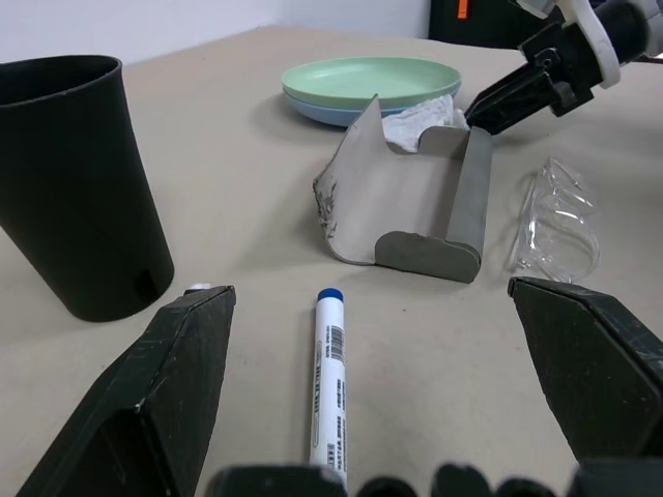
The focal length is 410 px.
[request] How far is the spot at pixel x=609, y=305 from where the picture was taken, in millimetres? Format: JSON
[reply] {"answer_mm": 75}
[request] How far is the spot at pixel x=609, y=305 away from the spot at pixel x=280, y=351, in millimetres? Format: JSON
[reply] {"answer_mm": 137}
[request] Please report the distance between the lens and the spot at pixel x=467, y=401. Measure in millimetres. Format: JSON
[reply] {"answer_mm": 163}
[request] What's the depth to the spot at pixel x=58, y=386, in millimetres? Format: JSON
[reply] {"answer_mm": 173}
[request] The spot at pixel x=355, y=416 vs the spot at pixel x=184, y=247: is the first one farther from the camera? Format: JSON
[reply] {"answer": false}
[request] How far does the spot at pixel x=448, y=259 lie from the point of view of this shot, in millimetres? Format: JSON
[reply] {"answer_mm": 207}
